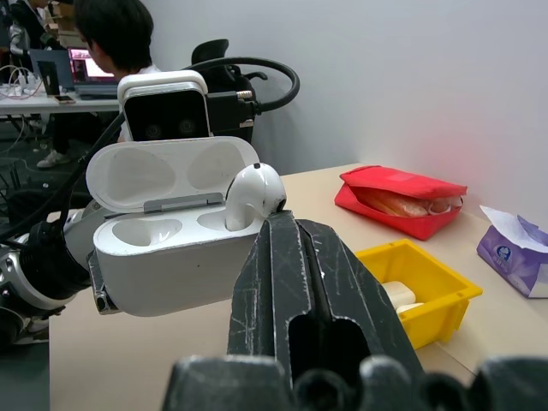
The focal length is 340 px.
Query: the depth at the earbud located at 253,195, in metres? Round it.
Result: 0.11m
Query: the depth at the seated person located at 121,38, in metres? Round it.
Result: 0.93m
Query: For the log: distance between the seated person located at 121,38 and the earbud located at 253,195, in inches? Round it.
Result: 40in
